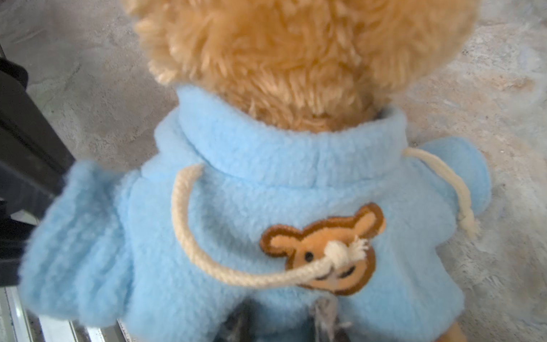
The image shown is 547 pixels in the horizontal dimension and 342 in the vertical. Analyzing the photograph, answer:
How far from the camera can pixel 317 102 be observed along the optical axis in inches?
2.79

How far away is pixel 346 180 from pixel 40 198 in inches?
3.43

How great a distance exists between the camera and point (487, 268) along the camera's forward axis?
0.140m

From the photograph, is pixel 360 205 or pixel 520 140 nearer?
pixel 360 205

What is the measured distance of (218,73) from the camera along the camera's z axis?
0.067 metres

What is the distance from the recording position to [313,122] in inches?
2.91

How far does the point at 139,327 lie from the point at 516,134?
0.233 metres

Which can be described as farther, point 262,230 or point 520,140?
point 520,140

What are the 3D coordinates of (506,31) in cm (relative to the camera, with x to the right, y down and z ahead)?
(18.3, -10.2, 19.0)

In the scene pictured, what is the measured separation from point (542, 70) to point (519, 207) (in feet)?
0.336

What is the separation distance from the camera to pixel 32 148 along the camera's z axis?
0.255 ft

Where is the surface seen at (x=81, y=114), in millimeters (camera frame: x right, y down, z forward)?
(-198, -55, 254)

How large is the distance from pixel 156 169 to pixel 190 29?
41 mm

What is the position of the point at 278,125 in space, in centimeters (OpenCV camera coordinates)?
(0.1, -1.3, 7.3)

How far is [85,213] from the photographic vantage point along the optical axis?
69 millimetres

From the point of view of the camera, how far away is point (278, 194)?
0.072m

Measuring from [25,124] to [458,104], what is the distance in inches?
9.48

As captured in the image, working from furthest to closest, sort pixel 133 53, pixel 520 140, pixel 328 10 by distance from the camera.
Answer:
pixel 133 53
pixel 520 140
pixel 328 10

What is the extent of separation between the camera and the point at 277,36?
0.212 feet

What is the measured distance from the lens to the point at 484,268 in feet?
0.461

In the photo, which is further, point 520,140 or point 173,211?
point 520,140

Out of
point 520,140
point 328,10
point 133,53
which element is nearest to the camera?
point 328,10

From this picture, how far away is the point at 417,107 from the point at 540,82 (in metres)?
0.083
